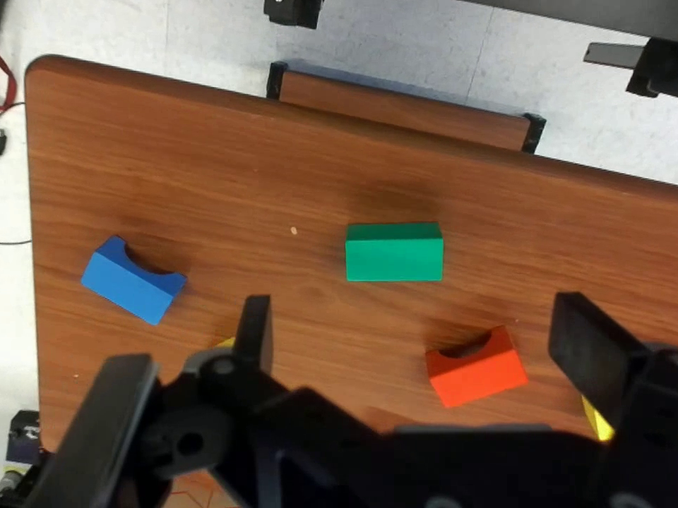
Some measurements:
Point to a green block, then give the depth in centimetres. <395, 252>, 32.2 cm
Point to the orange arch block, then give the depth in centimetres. <478, 371>, 34.7 cm
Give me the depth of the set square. No set square in this image.
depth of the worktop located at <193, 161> 34.6 cm.
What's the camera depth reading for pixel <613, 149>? 104.2 cm.
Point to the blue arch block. <128, 284>
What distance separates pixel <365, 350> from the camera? 38.6 cm.
